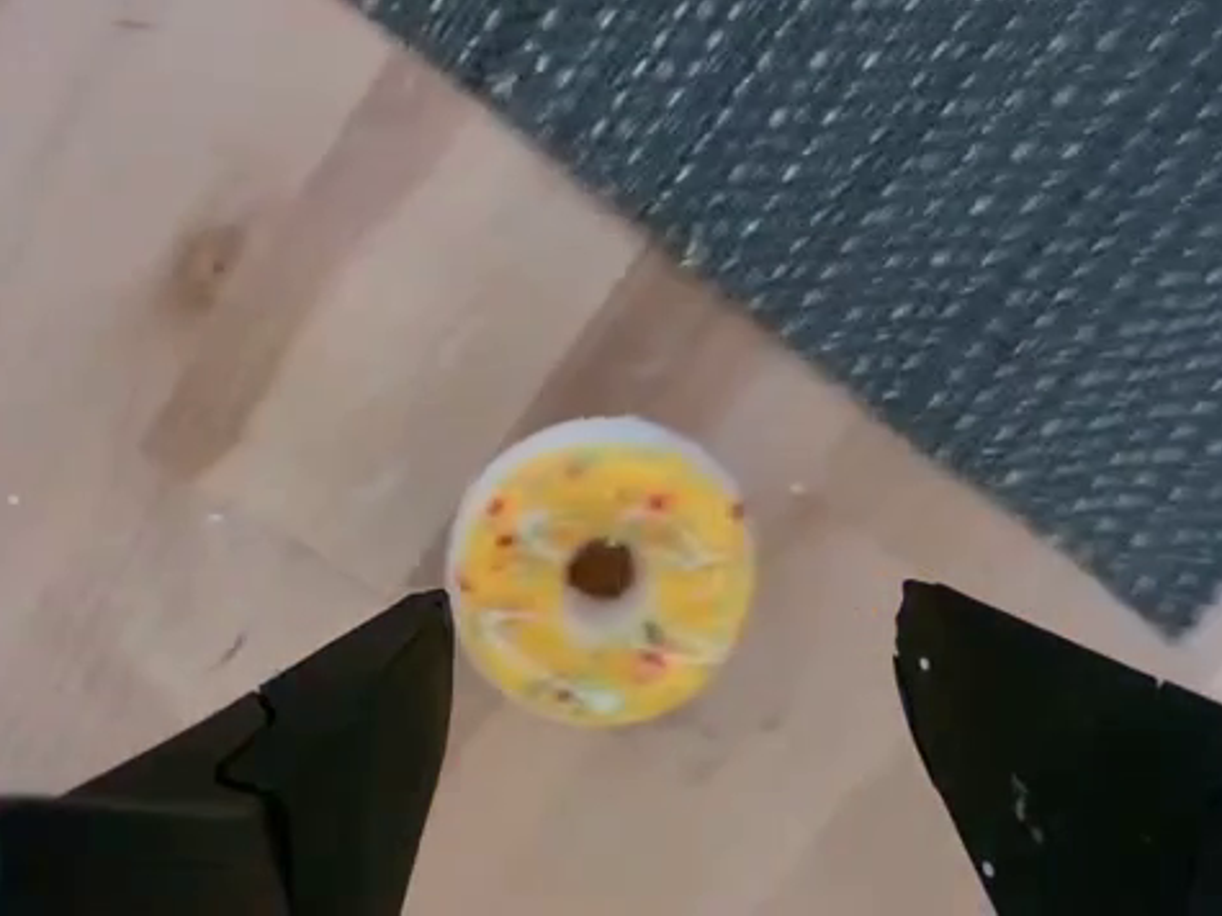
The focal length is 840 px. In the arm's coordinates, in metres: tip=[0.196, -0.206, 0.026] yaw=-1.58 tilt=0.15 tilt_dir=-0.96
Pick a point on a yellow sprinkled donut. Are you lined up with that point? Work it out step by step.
Yellow sprinkled donut: at (598, 551)
Spot straight below the gripper: (643, 557)
Offset right in the picture ≈ -0.007 m
Offset up in the picture ≈ 0.001 m
Picture right, in the arm's axes = (cos(yaw), sin(yaw)) = (cos(-1.58), sin(-1.58)) = (-0.009, -1.000)
Picture up, in the arm's axes = (-sin(yaw), cos(yaw)) = (1.000, -0.009)
Move = offset right * picture right + offset up * picture up = -0.007 * (-0.009, -1.000) + 0.001 * (1.000, -0.009) = (0.001, 0.007) m
New position = tip + move = (0.196, -0.206) + (0.001, 0.007) = (0.197, -0.199) m
Length of the move = sqrt(0.001^2 + 0.007^2) = 0.007 m
Lined up (within 0.02 m)? 0.007 < 0.02, so yes
